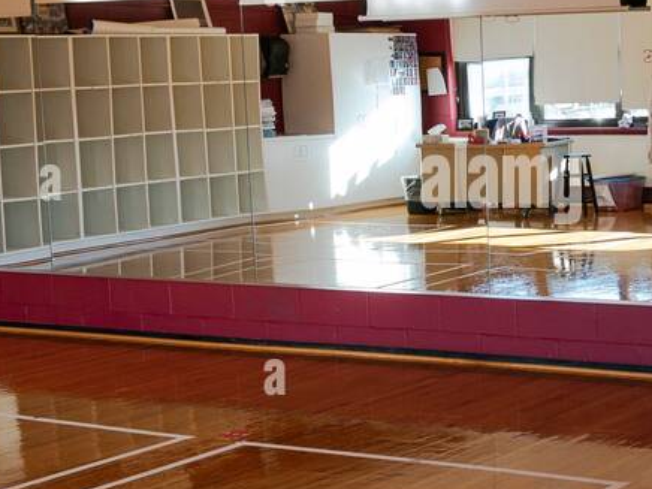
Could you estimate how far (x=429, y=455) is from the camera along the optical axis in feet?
23.4

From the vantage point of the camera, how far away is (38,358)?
1036cm

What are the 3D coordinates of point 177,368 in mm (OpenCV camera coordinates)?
(-905, 765, 9721)

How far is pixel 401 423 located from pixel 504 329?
1477mm

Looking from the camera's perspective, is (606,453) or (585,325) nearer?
(606,453)

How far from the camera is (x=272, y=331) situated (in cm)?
1009

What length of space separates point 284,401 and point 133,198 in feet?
12.2

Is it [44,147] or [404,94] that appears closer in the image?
[404,94]

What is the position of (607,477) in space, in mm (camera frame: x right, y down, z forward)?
(1202, 998, 6549)

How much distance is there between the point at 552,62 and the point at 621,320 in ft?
5.72

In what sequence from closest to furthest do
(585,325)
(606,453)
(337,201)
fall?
(606,453) < (585,325) < (337,201)

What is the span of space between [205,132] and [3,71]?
5.46 ft

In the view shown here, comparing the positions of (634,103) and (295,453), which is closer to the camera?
(295,453)

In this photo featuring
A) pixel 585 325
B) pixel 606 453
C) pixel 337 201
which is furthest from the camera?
pixel 337 201

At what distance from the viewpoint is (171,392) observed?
8.98 m

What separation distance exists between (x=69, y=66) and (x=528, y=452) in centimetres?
600

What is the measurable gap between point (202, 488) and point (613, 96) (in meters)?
4.02

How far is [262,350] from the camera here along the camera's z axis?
396 inches

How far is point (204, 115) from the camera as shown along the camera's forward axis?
1141cm

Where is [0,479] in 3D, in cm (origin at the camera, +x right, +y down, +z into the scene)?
(-145, 106, 718)

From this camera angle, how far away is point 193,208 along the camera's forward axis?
446 inches

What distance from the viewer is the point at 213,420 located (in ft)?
26.7

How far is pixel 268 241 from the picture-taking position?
10.7 meters
